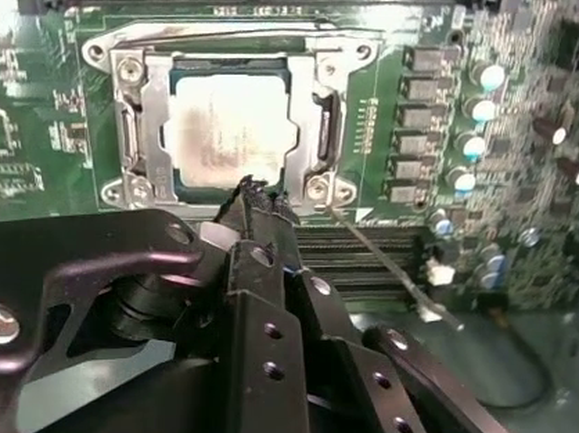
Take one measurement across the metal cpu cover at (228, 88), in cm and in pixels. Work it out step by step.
Physical span ≈ 6.0 cm
Endpoints: (227, 188), (230, 22)
Apparent span = √((230 - 227)² + (188 - 22)²) = 166 px
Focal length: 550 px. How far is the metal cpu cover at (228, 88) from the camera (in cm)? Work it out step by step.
Distance = focal length × physical span / apparent span = 550 × 6.0 / 166 = 19.9 cm
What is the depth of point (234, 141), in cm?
20.3
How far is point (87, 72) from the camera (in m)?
0.197
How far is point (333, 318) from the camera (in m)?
0.113
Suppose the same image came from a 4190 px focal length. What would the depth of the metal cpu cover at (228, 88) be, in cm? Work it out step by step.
Distance = focal length × physical span / apparent span = 4190 × 6.0 / 166 = 151.4 cm
